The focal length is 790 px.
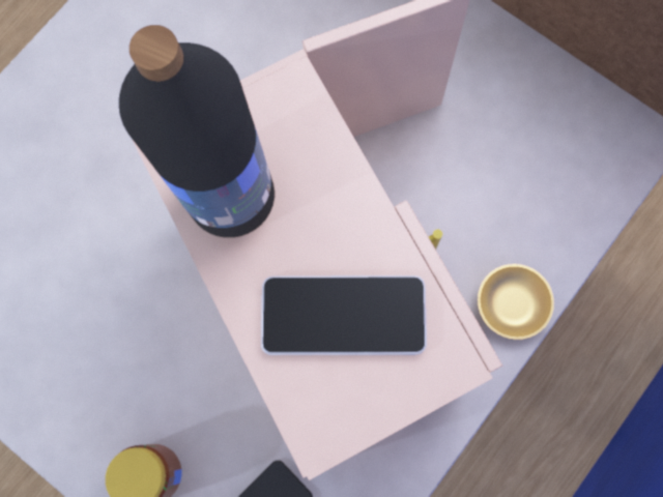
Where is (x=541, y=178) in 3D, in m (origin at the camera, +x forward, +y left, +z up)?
(1.091, -0.290, 0.097)

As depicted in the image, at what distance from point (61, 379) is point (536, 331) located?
62.3 cm

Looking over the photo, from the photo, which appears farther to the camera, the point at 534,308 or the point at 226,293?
the point at 534,308

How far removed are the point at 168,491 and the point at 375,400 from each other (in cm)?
35.4

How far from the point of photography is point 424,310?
74.8 centimetres

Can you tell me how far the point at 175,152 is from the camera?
0.547 metres

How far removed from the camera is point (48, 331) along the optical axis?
106.2 centimetres

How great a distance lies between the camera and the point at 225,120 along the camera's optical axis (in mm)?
546

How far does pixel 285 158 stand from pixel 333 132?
0.182ft

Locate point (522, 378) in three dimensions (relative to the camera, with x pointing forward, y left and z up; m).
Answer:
(1.628, -0.394, -0.268)

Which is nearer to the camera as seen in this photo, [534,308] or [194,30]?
[534,308]

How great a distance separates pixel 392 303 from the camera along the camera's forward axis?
750mm

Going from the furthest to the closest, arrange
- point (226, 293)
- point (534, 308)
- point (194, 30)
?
1. point (194, 30)
2. point (534, 308)
3. point (226, 293)

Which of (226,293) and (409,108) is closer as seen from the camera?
(226,293)

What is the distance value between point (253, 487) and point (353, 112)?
1.620 feet

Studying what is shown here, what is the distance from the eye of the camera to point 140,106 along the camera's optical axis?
52.5 cm

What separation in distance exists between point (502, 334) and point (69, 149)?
647 mm

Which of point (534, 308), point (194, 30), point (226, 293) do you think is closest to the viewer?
point (226, 293)

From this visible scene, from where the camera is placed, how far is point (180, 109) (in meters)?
0.520

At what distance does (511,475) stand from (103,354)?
0.907 meters

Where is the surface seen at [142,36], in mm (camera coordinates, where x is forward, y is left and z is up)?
(486, 115, 129)

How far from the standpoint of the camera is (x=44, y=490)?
5.267 ft

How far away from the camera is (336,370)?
29.37 inches
